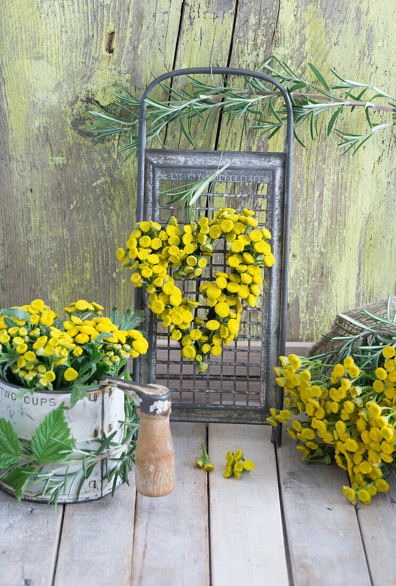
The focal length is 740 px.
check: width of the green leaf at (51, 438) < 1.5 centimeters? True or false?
false
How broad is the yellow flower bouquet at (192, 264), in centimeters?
roughly 12.2 centimeters
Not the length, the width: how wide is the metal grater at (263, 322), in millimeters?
roughly 129 millimeters
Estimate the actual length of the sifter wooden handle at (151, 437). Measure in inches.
roughly 3.1 inches
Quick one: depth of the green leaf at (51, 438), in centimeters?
roughly 52.1 centimeters
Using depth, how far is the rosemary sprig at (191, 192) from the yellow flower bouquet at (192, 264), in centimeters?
roughly 5.9 centimeters
